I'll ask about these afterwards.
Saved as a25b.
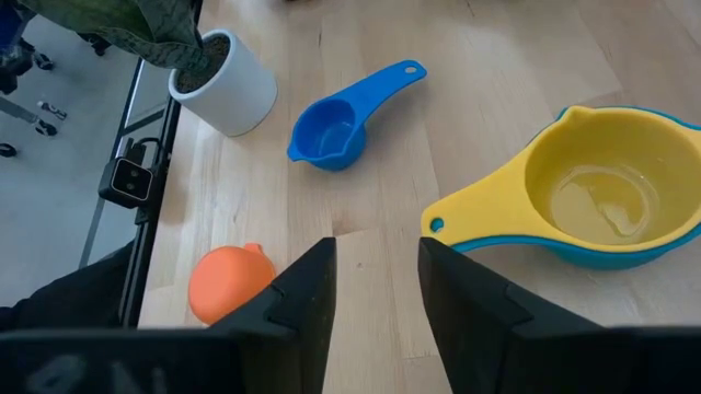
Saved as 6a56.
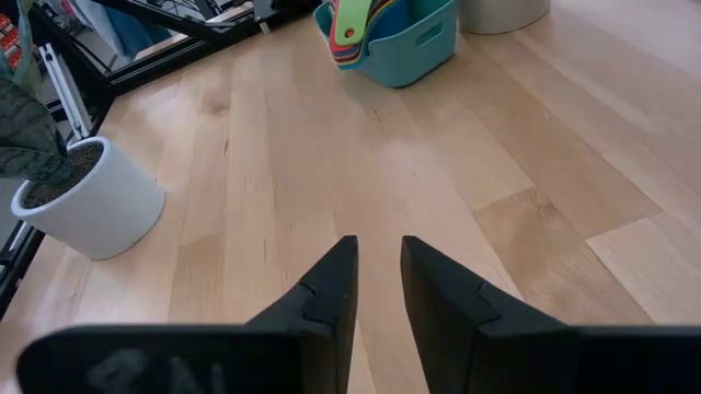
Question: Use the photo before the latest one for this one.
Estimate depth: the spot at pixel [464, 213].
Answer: 21 cm

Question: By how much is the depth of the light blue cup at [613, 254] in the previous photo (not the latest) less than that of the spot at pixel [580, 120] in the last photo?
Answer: 9 cm

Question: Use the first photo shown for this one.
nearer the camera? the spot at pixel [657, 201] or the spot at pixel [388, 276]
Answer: The spot at pixel [657, 201]

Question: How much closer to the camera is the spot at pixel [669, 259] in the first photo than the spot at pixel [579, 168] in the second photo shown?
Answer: 4 cm

